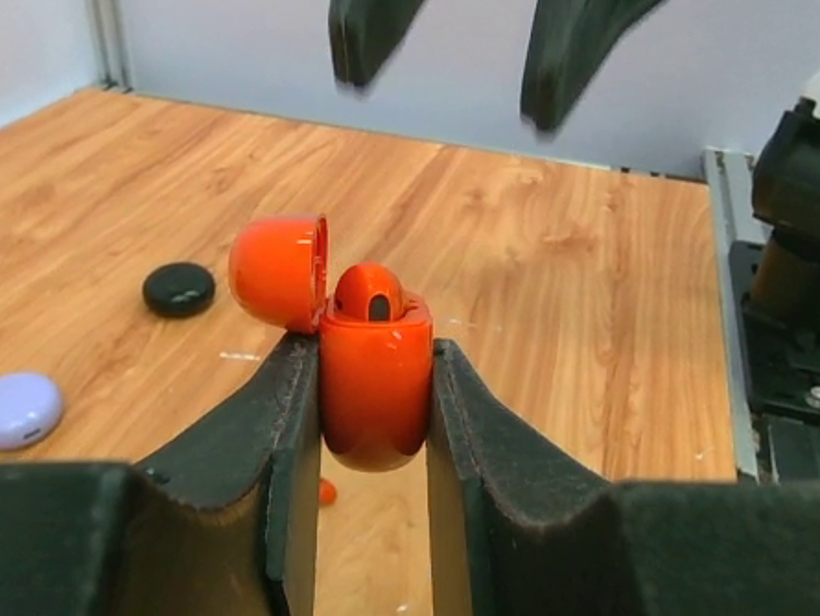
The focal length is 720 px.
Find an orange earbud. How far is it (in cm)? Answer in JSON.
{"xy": [374, 325], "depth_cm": 11.9}
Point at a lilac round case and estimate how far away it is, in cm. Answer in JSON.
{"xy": [13, 408], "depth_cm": 38.2}
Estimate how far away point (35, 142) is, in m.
0.724
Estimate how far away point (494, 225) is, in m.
0.606
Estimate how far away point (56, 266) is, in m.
0.535
